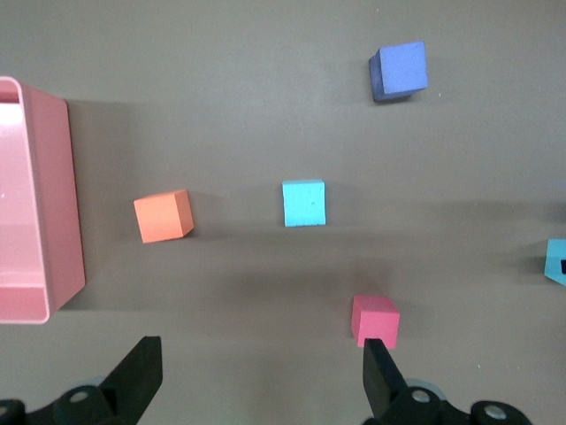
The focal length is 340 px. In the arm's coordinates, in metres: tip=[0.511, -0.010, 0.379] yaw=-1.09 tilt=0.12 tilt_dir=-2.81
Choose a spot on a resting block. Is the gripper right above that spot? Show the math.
Resting block: at (398, 66)
Going straight down, the gripper lands at: (283, 205)
Offset right in the image ≈ 0.155 m
Offset up in the image ≈ 0.190 m
Image right, in the arm's axes = (cos(yaw), sin(yaw)) = (cos(-1.09), sin(-1.09)) = (0.462, -0.887)
Image up, in the arm's axes = (-sin(yaw), cos(yaw)) = (0.887, 0.462)
Move = offset right × image right + offset up × image up = 0.155 × (0.462, -0.887) + 0.190 × (0.887, 0.462) = (0.240, -0.050) m
New position = tip + move = (0.511, -0.010) + (0.240, -0.050) = (0.751, -0.060) m
Distance to move = √(0.240² + (-0.050)²) = 0.245 m
Lined up (within 0.02 m)? 0.245 ≥ 0.02, so no
